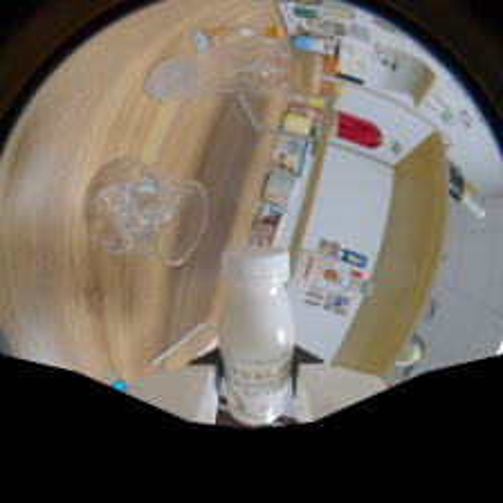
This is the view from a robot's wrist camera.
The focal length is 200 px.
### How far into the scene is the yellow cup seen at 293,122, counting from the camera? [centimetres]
53 centimeters

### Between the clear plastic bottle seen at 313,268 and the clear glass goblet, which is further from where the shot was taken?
the clear plastic bottle

